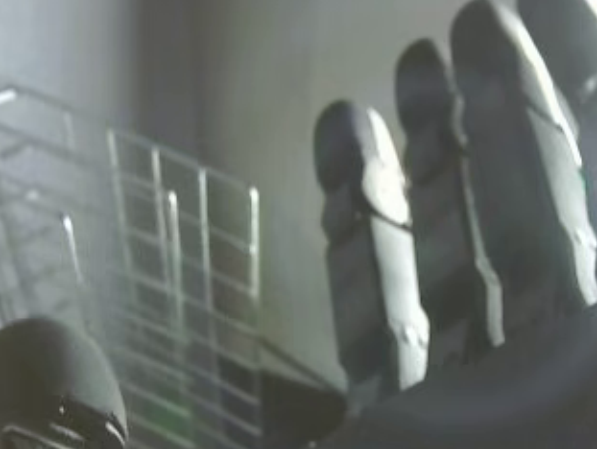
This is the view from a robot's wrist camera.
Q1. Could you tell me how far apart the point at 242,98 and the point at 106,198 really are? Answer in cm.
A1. 12.2 cm

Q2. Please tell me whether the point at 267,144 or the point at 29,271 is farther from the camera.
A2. the point at 267,144

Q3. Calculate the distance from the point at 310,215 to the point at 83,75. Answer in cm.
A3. 19.6 cm

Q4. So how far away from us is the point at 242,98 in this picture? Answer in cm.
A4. 48.9 cm

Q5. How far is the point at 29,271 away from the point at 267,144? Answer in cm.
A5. 18.3 cm

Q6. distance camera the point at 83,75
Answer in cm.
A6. 39.5 cm

